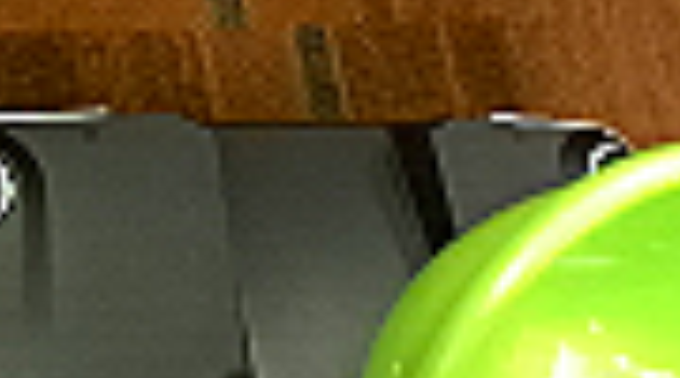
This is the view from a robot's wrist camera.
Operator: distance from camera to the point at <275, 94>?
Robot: 83.6 centimeters
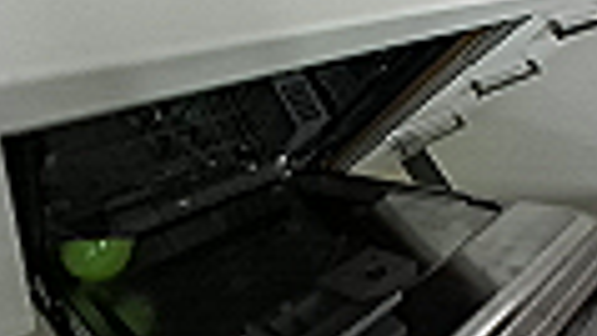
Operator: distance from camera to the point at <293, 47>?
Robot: 26.0 centimeters
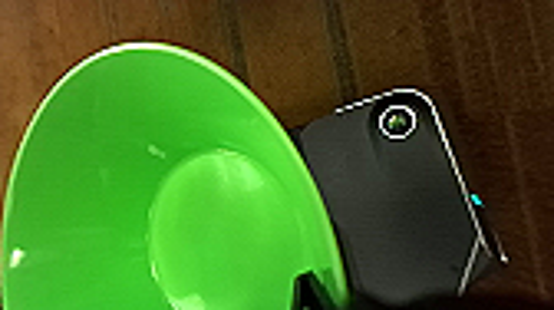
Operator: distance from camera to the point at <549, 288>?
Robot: 59.8 centimeters
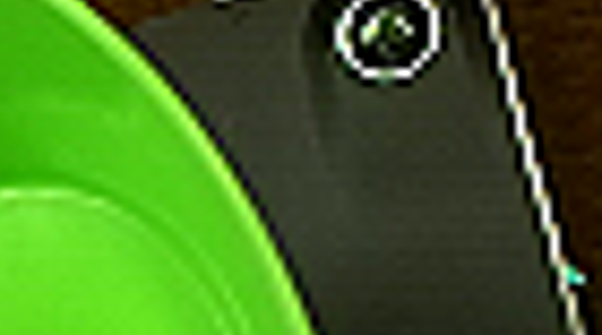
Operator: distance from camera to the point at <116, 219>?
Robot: 16.2 centimeters
